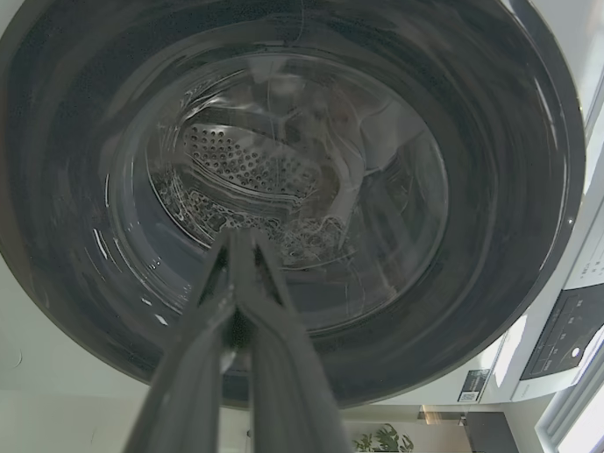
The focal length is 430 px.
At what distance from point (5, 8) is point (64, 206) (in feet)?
0.561

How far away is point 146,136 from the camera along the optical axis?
1.207 feet

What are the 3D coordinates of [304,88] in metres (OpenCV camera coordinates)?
(0.002, -0.117, 0.366)

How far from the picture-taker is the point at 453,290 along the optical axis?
1.419 feet

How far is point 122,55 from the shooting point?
31.0 cm

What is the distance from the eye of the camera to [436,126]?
0.358 m

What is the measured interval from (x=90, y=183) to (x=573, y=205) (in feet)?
1.326

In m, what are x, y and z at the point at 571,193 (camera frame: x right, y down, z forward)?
(0.206, -0.026, 0.361)

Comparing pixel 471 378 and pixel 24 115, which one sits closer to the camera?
pixel 24 115

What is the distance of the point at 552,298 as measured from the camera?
0.477 metres

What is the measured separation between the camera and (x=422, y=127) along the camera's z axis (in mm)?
364

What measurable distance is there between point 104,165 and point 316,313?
275 millimetres

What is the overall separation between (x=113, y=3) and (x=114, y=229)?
0.675 ft

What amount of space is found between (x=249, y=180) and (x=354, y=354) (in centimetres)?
22.5

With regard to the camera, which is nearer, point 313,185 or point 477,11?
point 477,11

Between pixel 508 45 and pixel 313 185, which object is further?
pixel 313 185

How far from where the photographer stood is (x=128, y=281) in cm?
43.1

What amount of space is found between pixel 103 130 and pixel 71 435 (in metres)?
0.849

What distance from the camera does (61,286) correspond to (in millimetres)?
416

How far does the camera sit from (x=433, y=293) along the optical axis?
441 millimetres

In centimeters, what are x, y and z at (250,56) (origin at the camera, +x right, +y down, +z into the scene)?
(-4.0, -13.3, 33.3)
